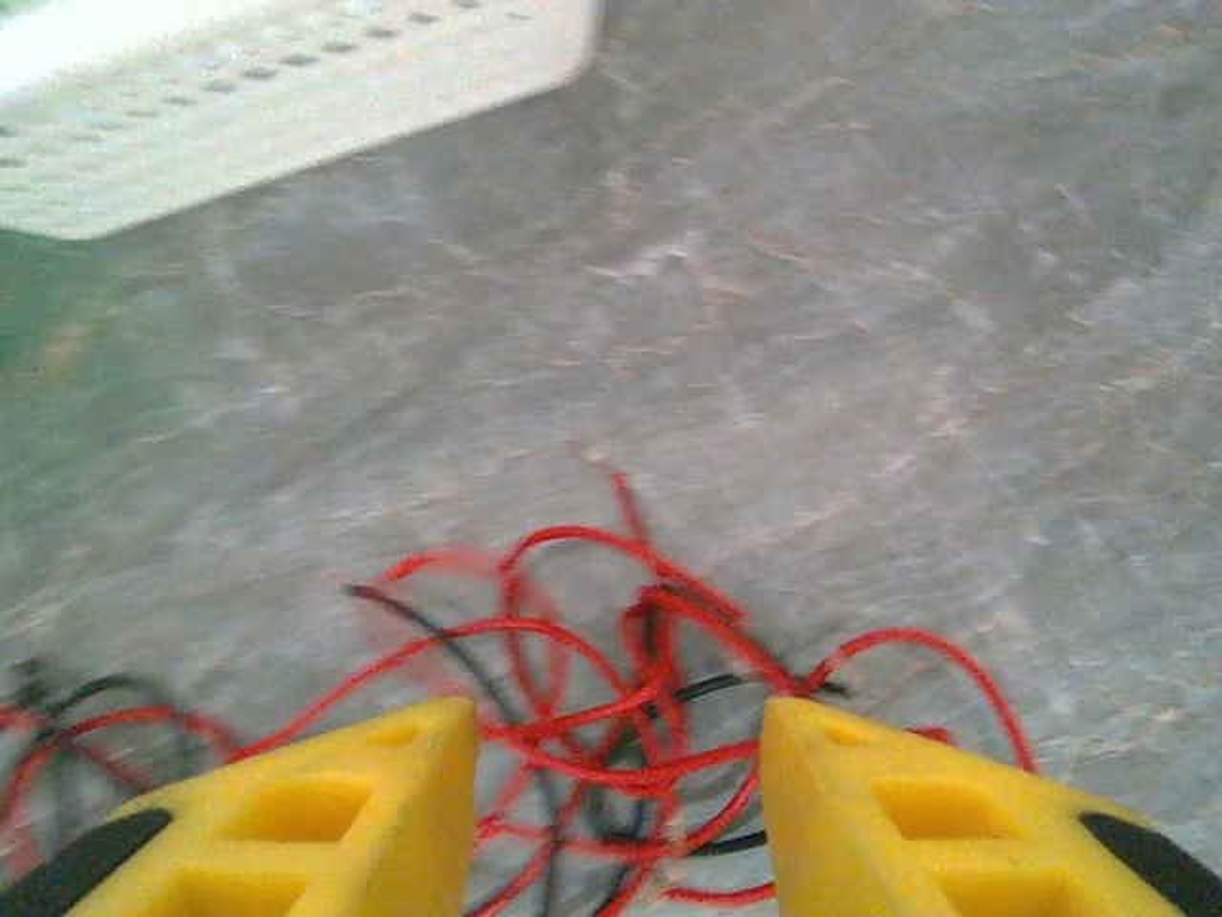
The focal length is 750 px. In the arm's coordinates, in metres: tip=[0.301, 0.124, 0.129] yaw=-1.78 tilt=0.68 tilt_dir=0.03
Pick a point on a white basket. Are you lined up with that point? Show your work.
White basket: at (146, 109)
Where the gripper would land if lowered straight down: (698, 663)
Gap right in the picture ≈ -0.127 m
Gap up in the picture ≈ 0.134 m
Picture right, in the arm's axes = (cos(yaw), sin(yaw)) = (cos(-1.78), sin(-1.78)) = (-0.208, -0.978)
Picture up, in the arm's axes = (-sin(yaw), cos(yaw)) = (0.978, -0.208)
Move = gap right × picture right + gap up × picture up = -0.127 × (-0.208, -0.978) + 0.134 × (0.978, -0.208) = (0.157, 0.096) m
Goal = tip + move = (0.301, 0.124) + (0.157, 0.096) = (0.458, 0.220) m
Distance to move = √(0.157² + 0.096²) = 0.184 m
Lined up (within 0.02 m)? 0.184 ≥ 0.02, so no
